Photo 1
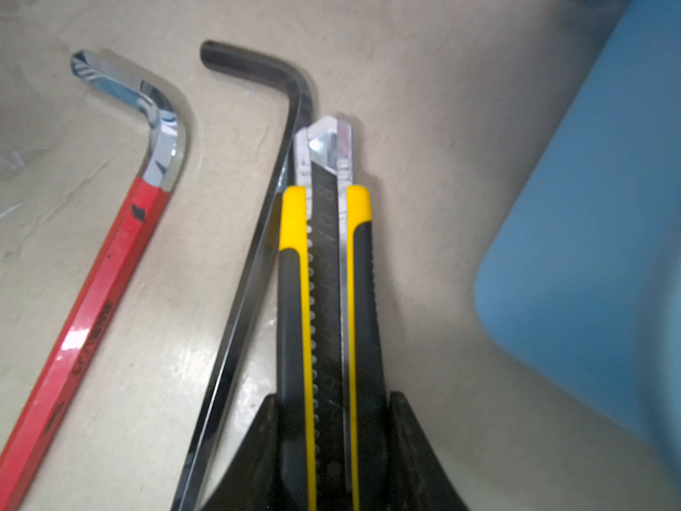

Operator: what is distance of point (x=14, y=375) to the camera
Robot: 4.3 inches
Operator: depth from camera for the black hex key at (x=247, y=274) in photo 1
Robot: 4.1 inches
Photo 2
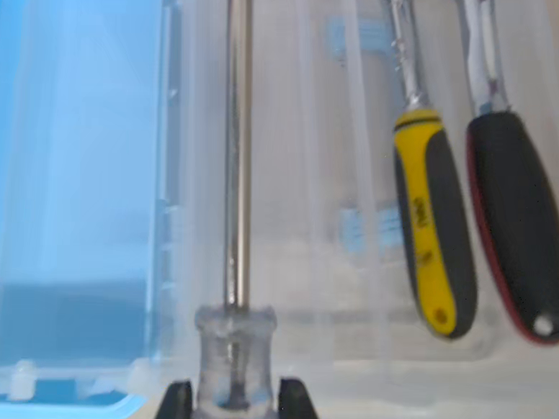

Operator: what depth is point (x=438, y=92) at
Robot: 6.8 inches
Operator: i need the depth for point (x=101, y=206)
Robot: 11.6 inches
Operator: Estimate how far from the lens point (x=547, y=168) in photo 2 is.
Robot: 6.5 inches
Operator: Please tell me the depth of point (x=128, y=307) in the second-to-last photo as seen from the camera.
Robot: 4.2 inches
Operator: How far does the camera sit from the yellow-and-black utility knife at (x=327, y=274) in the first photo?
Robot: 3.5 inches
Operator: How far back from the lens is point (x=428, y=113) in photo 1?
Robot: 4.1 inches
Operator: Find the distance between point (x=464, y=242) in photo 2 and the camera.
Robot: 6.2 inches
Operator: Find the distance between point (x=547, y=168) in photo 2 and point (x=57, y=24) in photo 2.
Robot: 11.9 inches
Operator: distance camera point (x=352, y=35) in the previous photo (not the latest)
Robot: 4.2 inches
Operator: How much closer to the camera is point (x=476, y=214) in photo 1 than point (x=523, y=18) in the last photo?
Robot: 2.7 inches
